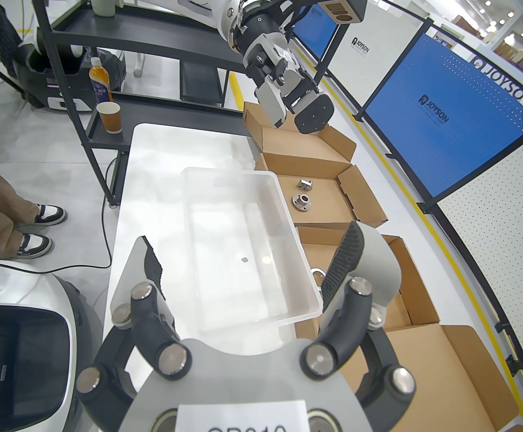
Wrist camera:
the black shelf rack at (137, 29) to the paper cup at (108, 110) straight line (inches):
11.0
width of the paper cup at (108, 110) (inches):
2.6
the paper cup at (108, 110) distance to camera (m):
0.653
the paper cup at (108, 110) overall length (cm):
10.7
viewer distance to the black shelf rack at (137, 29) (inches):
22.8
